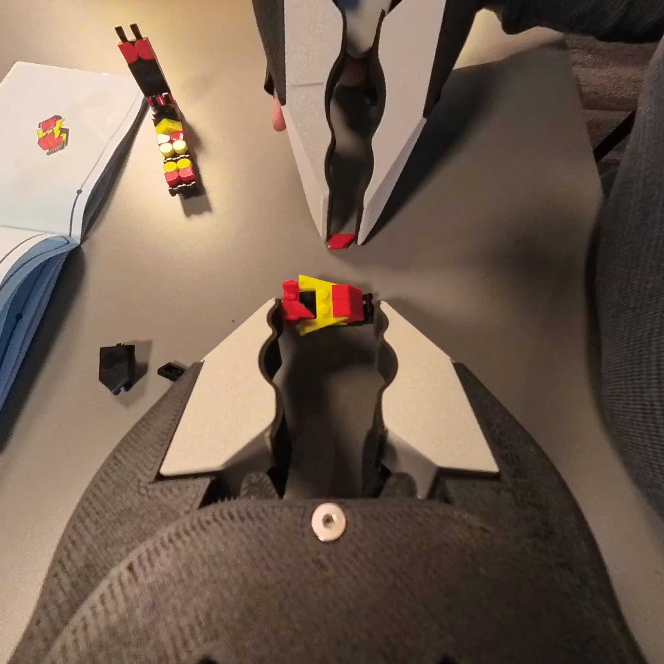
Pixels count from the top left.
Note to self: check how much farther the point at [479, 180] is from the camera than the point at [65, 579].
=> 13.6 centimetres.
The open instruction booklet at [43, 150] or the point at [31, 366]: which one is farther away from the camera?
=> The open instruction booklet at [43, 150].
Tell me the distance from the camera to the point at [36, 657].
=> 3.9 centimetres.
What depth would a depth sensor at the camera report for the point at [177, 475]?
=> 6.1 centimetres.
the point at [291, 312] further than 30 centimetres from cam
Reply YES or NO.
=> NO.
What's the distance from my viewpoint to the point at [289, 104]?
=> 12.8 centimetres.
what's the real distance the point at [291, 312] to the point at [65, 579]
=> 10.2 centimetres.
